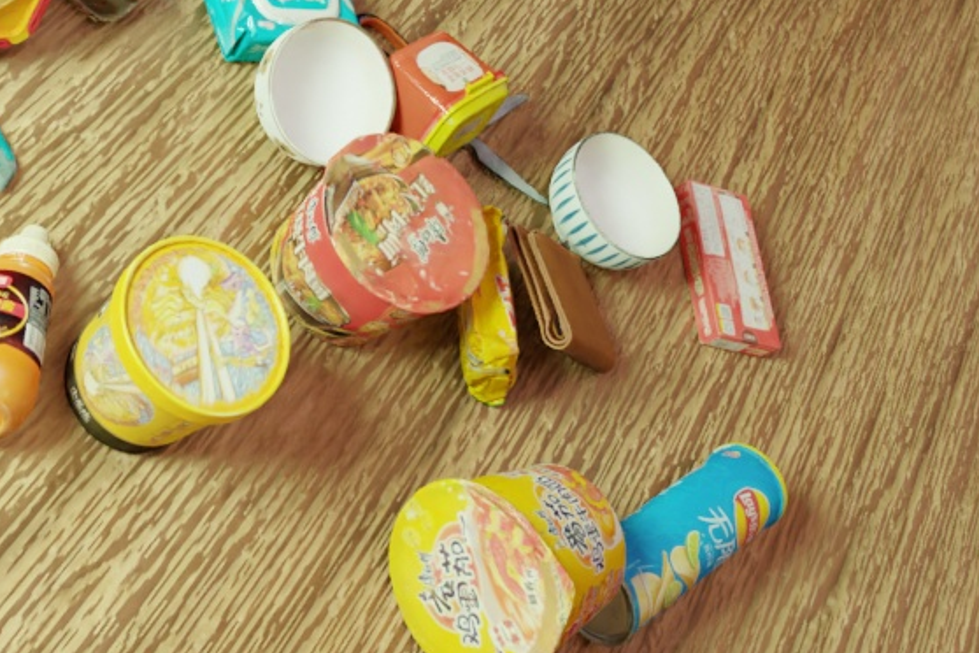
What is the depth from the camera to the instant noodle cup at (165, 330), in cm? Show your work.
Edges: (72, 345), (292, 345)
Real span across the view ≈ 13.9 cm
Span in the image = 292 - 72 = 220 px
Focal length ≈ 1610 px
Distance from the camera = focal length * real span / span in the image = 1610 * 13.9 / 220 = 101.7 cm
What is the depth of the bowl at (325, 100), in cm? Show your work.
Edges: (321, 18), (321, 166)
Real span across the view ≈ 11.3 cm
Span in the image = 166 - 18 = 148 px
Distance from the camera = focal length * real span / span in the image = 1610 * 11.3 / 148 = 122.9 cm
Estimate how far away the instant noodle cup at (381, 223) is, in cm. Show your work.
Edges: (273, 241), (490, 243)
Real span across the view ≈ 15.6 cm
Span in the image = sqrt((490 - 273)^2 + (243 - 241)^2) = 217 px
Distance from the camera = focal length * real span / span in the image = 1610 * 15.6 / 217 = 115.7 cm
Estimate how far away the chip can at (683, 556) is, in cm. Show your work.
Edges: (581, 631), (779, 472)
Real span across the view ≈ 19.1 cm
Span in the image = sqrt((779 - 581)^2 + (631 - 472)^2) = 254 px
Distance from the camera = focal length * real span / span in the image = 1610 * 19.1 / 254 = 121.1 cm
